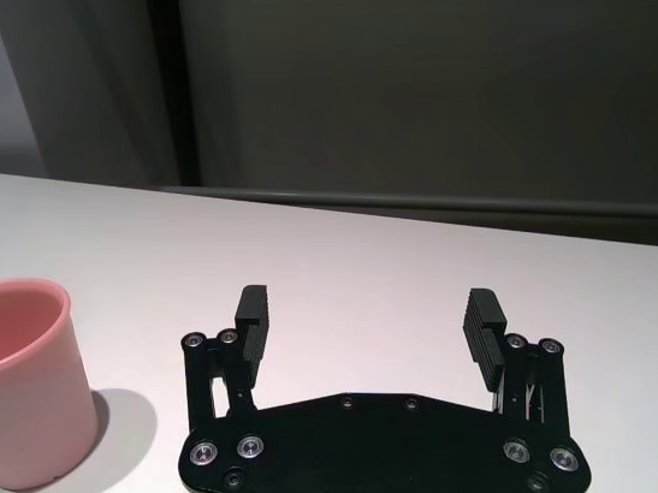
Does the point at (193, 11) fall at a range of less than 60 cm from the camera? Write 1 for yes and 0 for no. 0
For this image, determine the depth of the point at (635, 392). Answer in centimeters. ~27.5 cm
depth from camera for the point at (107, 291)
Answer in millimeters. ~369 mm
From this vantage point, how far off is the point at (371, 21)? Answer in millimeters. ~807 mm
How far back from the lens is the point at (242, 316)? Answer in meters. ~0.158 m
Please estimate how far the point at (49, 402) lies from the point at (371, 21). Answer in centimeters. ~77.4 cm
